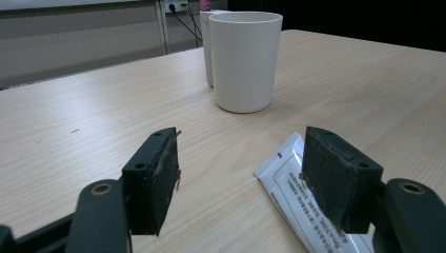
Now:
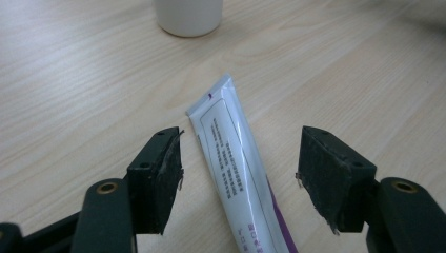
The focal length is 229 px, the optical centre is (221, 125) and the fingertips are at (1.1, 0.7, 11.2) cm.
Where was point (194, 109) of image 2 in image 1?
[262, 169]
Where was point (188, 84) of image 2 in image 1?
[251, 150]
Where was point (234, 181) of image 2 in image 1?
[333, 233]
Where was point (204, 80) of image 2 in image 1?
[265, 146]
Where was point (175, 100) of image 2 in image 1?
[240, 163]
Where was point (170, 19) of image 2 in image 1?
[228, 96]
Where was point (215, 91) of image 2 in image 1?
[284, 149]
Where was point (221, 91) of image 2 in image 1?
[292, 148]
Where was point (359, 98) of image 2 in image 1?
[435, 159]
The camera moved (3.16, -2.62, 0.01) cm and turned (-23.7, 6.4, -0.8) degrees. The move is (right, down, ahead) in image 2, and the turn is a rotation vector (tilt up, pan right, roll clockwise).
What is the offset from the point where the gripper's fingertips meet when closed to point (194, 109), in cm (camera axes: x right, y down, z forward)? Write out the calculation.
Same point in image 1: (262, 169)
Lens distortion: small
Corrected for the turn = (262, 169) rotated by (23.7, -6.4, 0.8) degrees = (236, 73)
Disparity in x = 236 - 194 = 42 px
Pixels from centre = 236 - 221 = 15 px
Depth = (focal length · move right - pixels from centre · move ahead) / disparity = (229 · 3.16 - 15 · 0.01) / 42 = (723.64 - 0.15) / 42 = 723.49 / 42 = 17.2 cm
Right of the camera = (x - centre x) · depth / focal length = (194 - 221) · 17.2 / 229 = -2.0 cm
Down from the camera = (y - centre y) · depth / focal length = (109 - 125) · 17.2 / 229 = -1.2 cm
From the fingertips = (right, down, depth) - fingertips = (-2.0, -1.2, 17.2) - (1.1, 0.7, 11.2) = (-3.1, -1.9, 6.0) cm
Between the fingers? no
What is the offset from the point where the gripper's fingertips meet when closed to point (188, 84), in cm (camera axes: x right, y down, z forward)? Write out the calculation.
Same point in image 1: (251, 150)
Lens distortion: small
Corrected for the turn = (251, 150) rotated by (23.7, -6.4, 0.8) degrees = (226, 53)
Disparity in x = 226 - 188 = 38 px
Pixels from centre = 226 - 221 = 5 px
Depth = (focal length · move right - pixels from centre · move ahead) / disparity = (229 · 3.16 - 5 · 0.01) / 38 = (723.64 - 0.05) / 38 = 723.59 / 38 = 19.0 cm
Right of the camera = (x - centre x) · depth / focal length = (188 - 221) · 19.0 / 229 = -2.7 cm
Down from the camera = (y - centre y) · depth / focal length = (84 - 125) · 19.0 / 229 = -3.4 cm
From the fingertips = (right, down, depth) - fingertips = (-2.7, -3.4, 19.0) - (1.1, 0.7, 11.2) = (-3.8, -4.1, 7.8) cm
Between the fingers? no
